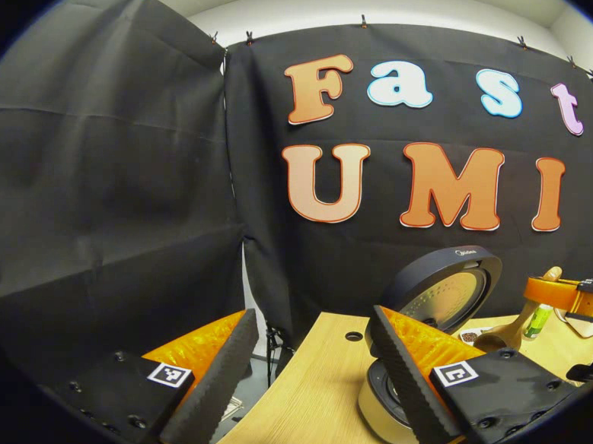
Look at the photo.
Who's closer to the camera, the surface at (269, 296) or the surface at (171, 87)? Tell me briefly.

The surface at (171, 87), it seems.

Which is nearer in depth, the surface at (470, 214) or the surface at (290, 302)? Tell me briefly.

The surface at (470, 214), I think.

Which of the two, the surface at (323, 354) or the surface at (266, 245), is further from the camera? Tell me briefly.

That's the surface at (266, 245).

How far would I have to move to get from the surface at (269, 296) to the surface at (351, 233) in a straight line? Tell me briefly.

It's about 537 mm.

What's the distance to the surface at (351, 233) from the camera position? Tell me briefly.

I'd estimate 885 mm.

